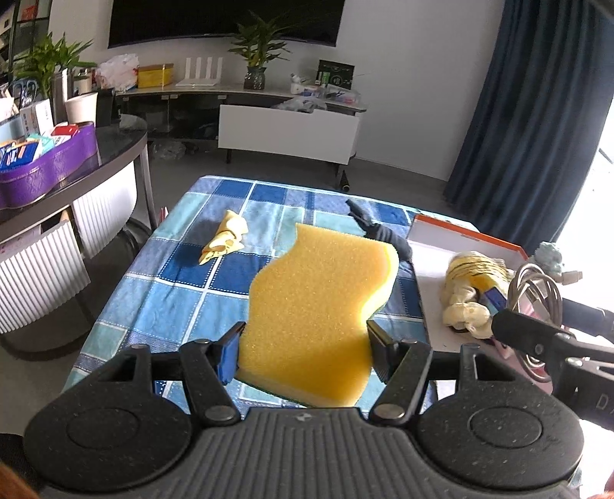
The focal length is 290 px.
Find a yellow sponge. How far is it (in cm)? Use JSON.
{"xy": [306, 351], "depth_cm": 12.0}
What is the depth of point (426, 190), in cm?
163.7
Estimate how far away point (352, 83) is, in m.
1.336
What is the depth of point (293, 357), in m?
0.119
